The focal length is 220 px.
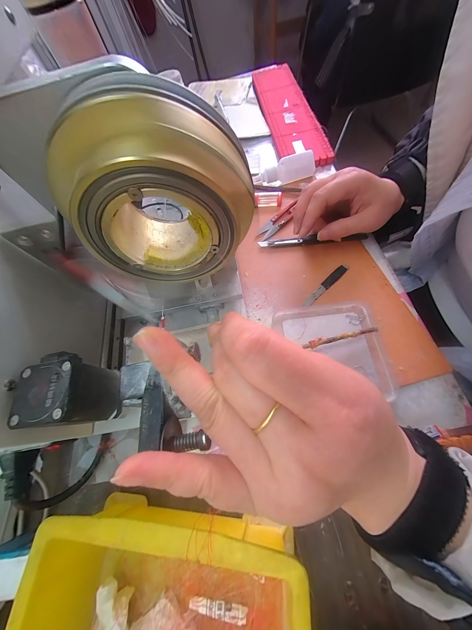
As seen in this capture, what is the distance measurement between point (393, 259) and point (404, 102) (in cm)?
160.4

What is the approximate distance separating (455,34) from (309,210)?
14.7 centimetres

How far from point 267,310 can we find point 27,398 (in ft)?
0.740

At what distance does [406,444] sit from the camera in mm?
124

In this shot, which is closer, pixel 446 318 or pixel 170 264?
pixel 170 264

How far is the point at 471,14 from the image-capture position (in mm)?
153

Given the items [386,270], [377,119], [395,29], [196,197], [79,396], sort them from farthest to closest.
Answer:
[377,119], [395,29], [386,270], [79,396], [196,197]

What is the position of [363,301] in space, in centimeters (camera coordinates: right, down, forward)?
(14.8, -1.6, 25.1)

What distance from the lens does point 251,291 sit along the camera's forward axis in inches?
11.06

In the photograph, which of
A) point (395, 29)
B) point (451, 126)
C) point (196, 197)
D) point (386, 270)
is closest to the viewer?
point (196, 197)

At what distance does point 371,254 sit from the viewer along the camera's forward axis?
0.280 meters

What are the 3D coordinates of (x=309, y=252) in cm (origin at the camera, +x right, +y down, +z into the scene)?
(9.9, -8.5, 29.3)

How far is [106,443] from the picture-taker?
0.744 ft

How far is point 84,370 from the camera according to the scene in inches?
6.39

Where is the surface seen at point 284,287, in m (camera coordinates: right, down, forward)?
(0.062, -0.036, 0.277)

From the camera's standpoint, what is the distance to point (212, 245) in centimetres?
14.9

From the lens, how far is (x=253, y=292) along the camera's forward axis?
0.917 feet

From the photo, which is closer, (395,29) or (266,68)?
(266,68)

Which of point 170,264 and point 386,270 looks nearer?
point 170,264

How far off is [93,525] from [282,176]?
0.446m

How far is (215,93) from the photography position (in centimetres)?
47.4

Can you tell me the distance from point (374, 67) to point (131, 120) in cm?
125.4

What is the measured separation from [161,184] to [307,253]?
230 mm
